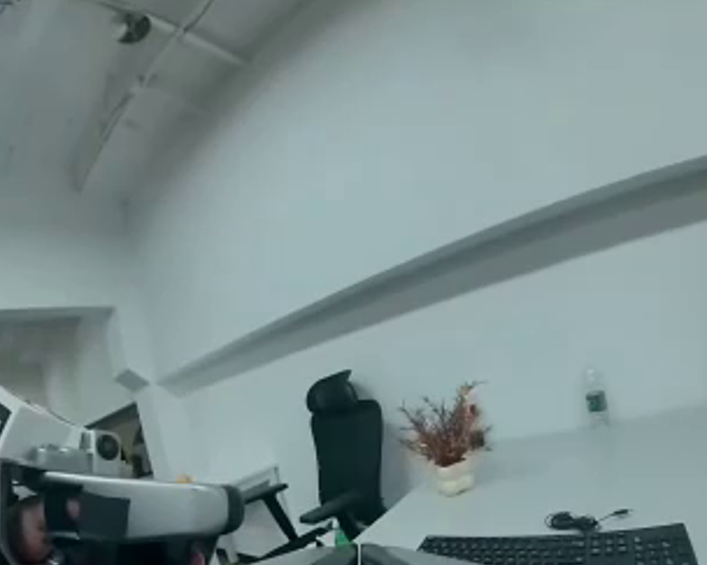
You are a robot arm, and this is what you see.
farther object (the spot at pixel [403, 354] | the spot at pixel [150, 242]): spot at pixel [150, 242]
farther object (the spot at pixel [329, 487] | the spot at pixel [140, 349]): spot at pixel [140, 349]
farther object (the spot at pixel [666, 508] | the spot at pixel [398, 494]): spot at pixel [398, 494]
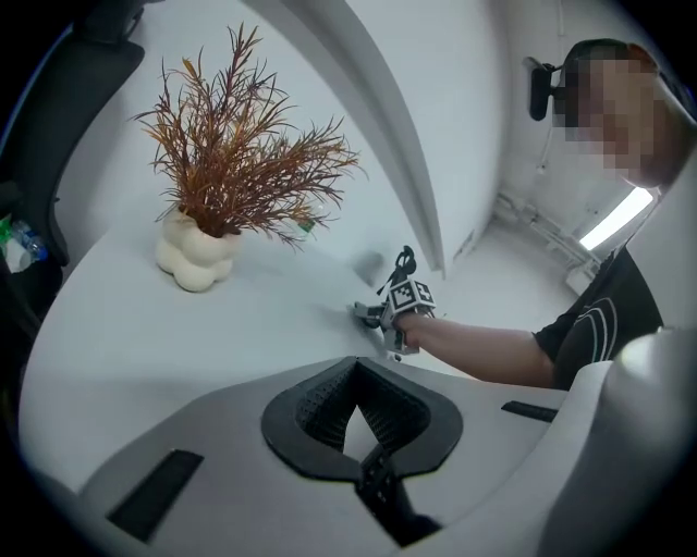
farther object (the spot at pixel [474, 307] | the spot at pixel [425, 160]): spot at pixel [474, 307]
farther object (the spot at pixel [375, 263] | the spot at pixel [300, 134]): spot at pixel [375, 263]
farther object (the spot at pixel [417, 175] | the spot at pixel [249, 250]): spot at pixel [417, 175]
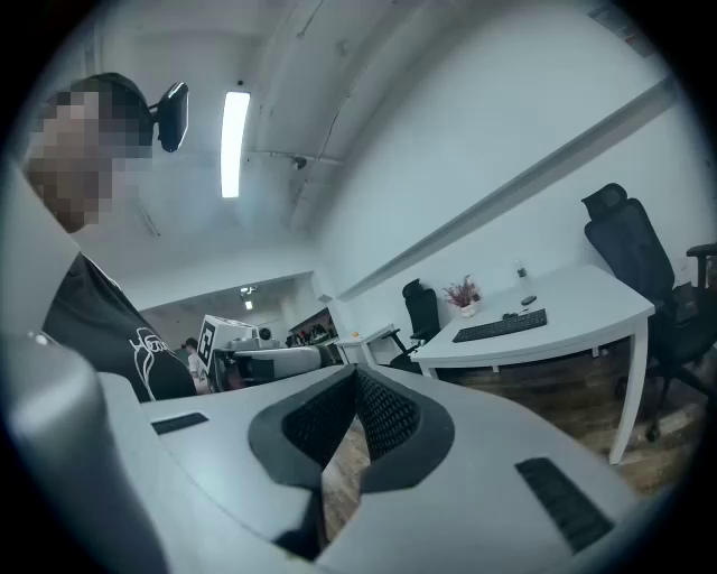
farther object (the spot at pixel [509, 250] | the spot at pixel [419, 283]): spot at pixel [419, 283]
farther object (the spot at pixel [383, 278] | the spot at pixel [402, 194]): spot at pixel [383, 278]
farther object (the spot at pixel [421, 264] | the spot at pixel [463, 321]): spot at pixel [421, 264]
